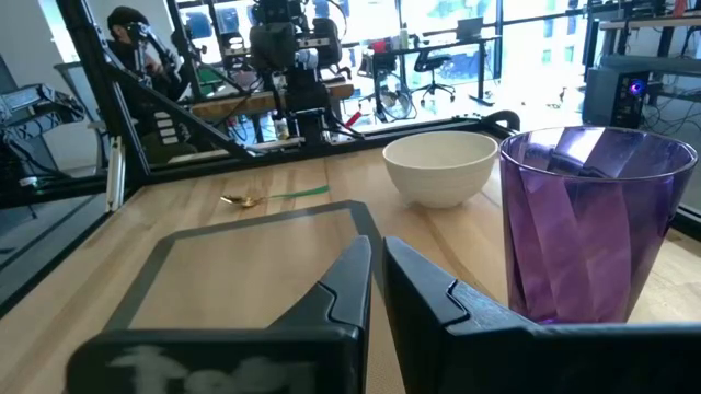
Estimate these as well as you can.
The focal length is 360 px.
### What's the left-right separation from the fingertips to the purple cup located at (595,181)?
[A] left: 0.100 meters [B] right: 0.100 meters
B

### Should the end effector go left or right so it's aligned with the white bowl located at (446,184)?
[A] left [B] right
B

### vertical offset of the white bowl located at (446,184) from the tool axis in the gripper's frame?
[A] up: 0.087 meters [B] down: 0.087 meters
B

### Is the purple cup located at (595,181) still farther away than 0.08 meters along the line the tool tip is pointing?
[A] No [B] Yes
A

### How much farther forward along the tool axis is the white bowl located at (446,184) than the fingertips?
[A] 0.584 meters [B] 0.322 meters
B

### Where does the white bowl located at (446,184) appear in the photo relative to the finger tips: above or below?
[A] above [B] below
A

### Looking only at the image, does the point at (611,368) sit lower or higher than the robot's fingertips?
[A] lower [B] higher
A

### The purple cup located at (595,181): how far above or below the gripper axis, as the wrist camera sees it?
up: 0.006 meters

